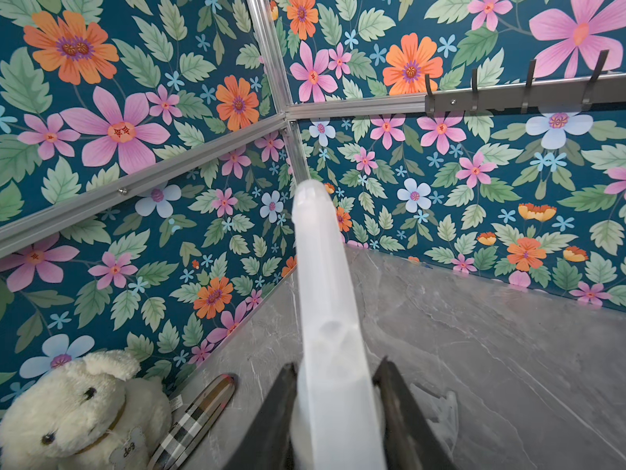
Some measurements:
The direct distance between the surface at [144, 143] and the surface at [355, 112] works out to 43 centimeters.
Checking the surface at [137, 191] against the surface at [580, 91], the one with less depth is the surface at [580, 91].
The depth at the surface at [146, 34] is 47 centimeters.
The 3D distance between the surface at [32, 93] and the surface at [146, 34] comes to 19 centimeters.
